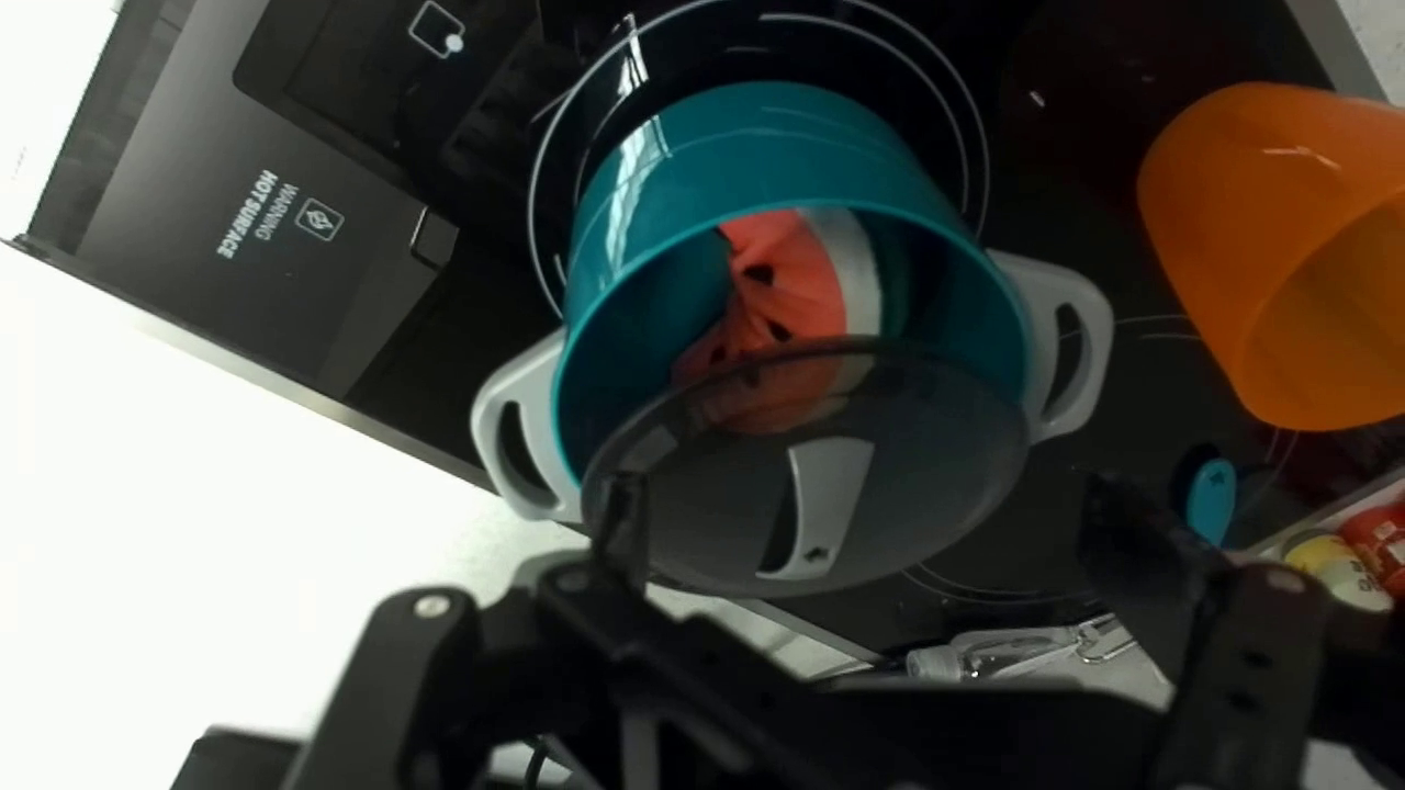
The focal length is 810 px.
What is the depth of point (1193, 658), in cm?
9.1
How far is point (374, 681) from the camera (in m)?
0.093
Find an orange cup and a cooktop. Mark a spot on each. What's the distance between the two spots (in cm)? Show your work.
Orange cup: pixel (1270, 182), depth: about 19.7 cm
Cooktop: pixel (290, 184), depth: about 23.1 cm
Difference in the image plane: about 25.7 cm
Depth difference = 23.1 - 19.7 = 3.4 cm
Total distance = sqrt(difference in the image plane^2 + depth difference^2) = sqrt(25.7^2 + 3.4^2) = 25.9 cm
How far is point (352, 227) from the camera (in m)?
0.242
